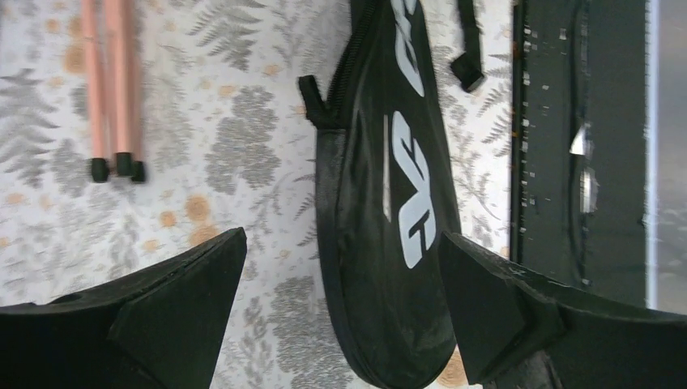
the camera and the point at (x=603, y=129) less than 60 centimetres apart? yep
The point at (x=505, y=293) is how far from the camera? 8.8 centimetres
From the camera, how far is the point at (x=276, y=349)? 38.6 centimetres
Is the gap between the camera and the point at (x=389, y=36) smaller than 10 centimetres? nope
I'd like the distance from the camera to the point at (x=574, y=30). 36.8 centimetres
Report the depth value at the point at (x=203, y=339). 11.4 centimetres
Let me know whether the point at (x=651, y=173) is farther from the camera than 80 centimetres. nope
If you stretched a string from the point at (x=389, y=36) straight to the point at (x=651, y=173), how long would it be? 31.0 centimetres
